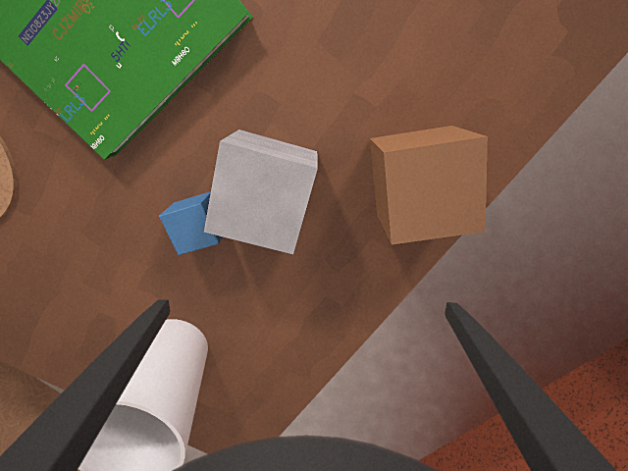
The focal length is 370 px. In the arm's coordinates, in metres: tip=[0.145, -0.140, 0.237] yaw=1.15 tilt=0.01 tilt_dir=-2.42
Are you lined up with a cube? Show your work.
Cube: pixel (260, 190)
Going straight down, the gripper lands at: (311, 193)
Offset right in the image ≈ -0.030 m
Offset up in the image ≈ 0.018 m
Image right, in the arm's axes = (cos(yaw), sin(yaw)) = (cos(1.15), sin(1.15)) = (0.408, 0.913)
Image up, in the arm's axes = (-sin(yaw), cos(yaw)) = (-0.913, 0.408)
Move = offset right · image right + offset up · image up = -0.030 · (0.408, 0.913) + 0.018 · (-0.913, 0.408) = (-0.029, -0.020) m
New position = tip + move = (0.145, -0.140) + (-0.029, -0.020) = (0.116, -0.160) m
Length of the move = √((-0.029)² + (-0.020)²) = 0.035 m
Lined up (within 0.02 m)? 0.035 ≥ 0.02, so no
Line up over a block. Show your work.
Block: pixel (430, 183)
Going straight down, the gripper lands at: (311, 193)
Offset right in the image ≈ 0.071 m
Offset up in the image ≈ 0.024 m
Image right, in the arm's axes = (cos(yaw), sin(yaw)) = (cos(1.15), sin(1.15)) = (0.408, 0.913)
Image up, in the arm's axes = (-sin(yaw), cos(yaw)) = (-0.913, 0.408)
Move = offset right · image right + offset up · image up = 0.071 · (0.408, 0.913) + 0.024 · (-0.913, 0.408) = (0.007, 0.075) m
New position = tip + move = (0.145, -0.140) + (0.007, 0.075) = (0.152, -0.065) m
Length of the move = √(0.007² + 0.075²) = 0.075 m
Lined up before the move (within 0.02 m)? 0.075 ≥ 0.02, so no
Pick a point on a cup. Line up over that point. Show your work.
Cup: pixel (159, 395)
Going straight down, the gripper lands at: (311, 193)
Offset right in the image ≈ -0.099 m
Offset up in the image ≈ -0.114 m
Image right, in the arm's axes = (cos(yaw), sin(yaw)) = (cos(1.15), sin(1.15)) = (0.408, 0.913)
Image up, in the arm's axes = (-sin(yaw), cos(yaw)) = (-0.913, 0.408)
Move = offset right · image right + offset up · image up = -0.099 · (0.408, 0.913) + (-0.114) · (-0.913, 0.408) = (0.064, -0.137) m
New position = tip + move = (0.145, -0.140) + (0.064, -0.137) = (0.209, -0.277) m
Length of the move = √(0.064² + (-0.137)²) = 0.151 m
Lined up before the move (within 0.02 m)? 0.151 ≥ 0.02, so no
